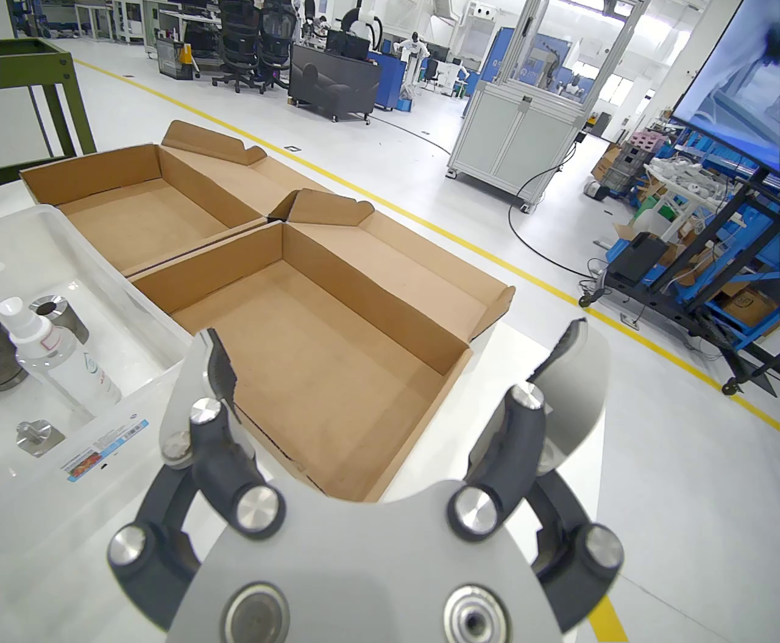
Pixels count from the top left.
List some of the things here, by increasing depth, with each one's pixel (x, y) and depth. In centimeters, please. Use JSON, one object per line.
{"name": "small metal part", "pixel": [475, 509], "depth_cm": 5.5}
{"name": "small metal part", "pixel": [258, 507], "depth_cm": 5.5}
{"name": "small metal part", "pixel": [127, 545], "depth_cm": 5.9}
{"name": "small metal part", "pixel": [604, 547], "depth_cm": 6.2}
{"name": "small metal part", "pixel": [178, 445], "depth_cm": 7.9}
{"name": "small metal part", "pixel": [528, 395], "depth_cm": 8.3}
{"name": "open cardboard box", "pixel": [343, 329], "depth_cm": 40.4}
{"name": "open cardboard box", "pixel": [140, 207], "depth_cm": 48.1}
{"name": "white machine cabinet", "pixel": [559, 58], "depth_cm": 226.7}
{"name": "black office chair", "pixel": [239, 44], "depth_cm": 309.2}
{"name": "black office chair", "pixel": [278, 17], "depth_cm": 311.4}

